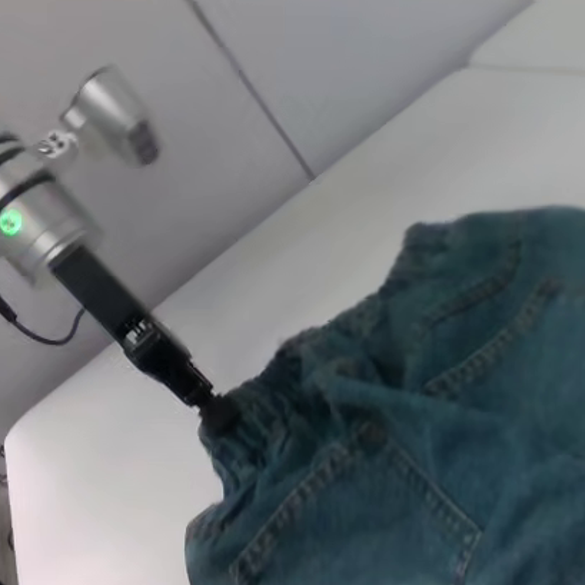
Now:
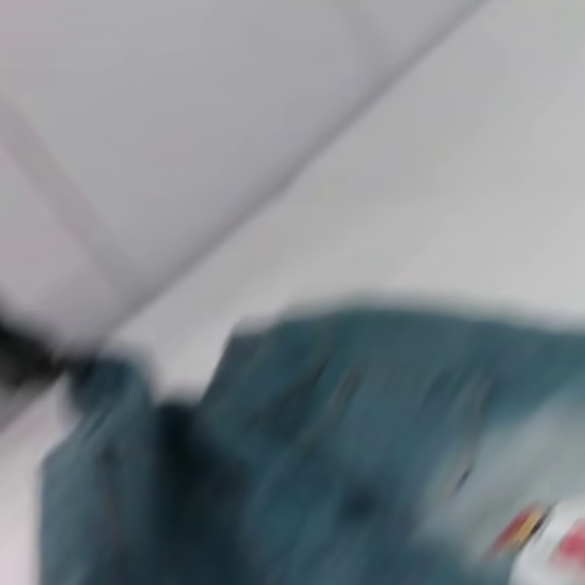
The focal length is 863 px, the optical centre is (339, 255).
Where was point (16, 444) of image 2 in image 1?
[190, 306]
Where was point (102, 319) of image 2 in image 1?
[268, 188]
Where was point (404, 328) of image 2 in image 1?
out of view
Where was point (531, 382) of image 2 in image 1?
out of view
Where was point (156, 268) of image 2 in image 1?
[322, 138]
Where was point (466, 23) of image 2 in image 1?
out of view
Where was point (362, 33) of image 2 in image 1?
out of view
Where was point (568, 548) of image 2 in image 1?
out of view
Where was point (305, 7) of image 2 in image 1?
out of view
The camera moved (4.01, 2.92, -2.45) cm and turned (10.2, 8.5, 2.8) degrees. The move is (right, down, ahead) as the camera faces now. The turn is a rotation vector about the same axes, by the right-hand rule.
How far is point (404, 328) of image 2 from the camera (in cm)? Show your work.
Match in image 1: out of view, so can't triangulate
Estimated depth ≈ 51.6 cm
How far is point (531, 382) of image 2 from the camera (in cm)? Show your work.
Match in image 1: out of view, so can't triangulate
Estimated depth ≈ 42.4 cm
